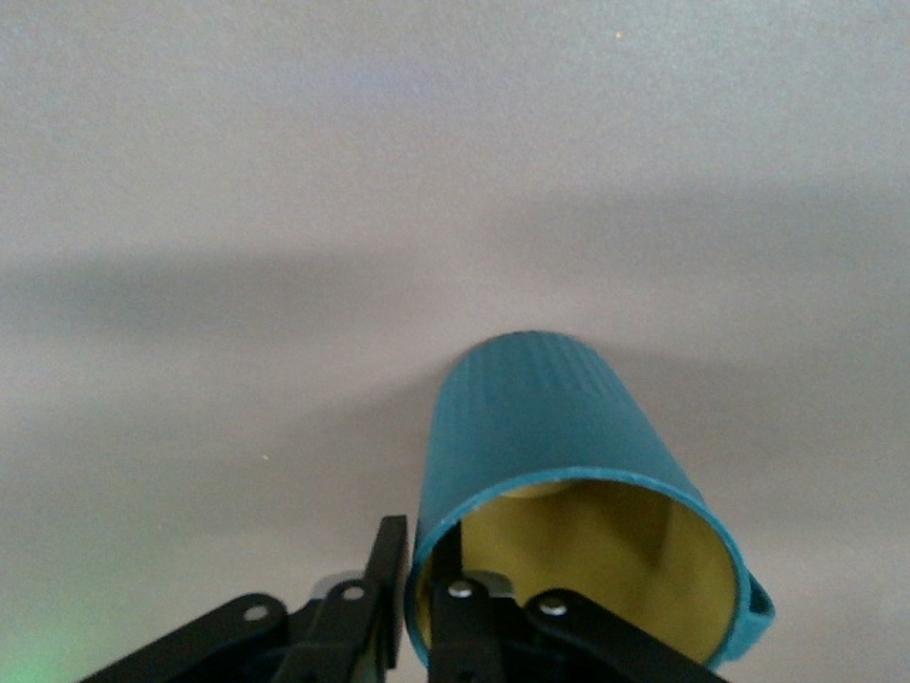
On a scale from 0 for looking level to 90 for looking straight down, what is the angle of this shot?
68 deg
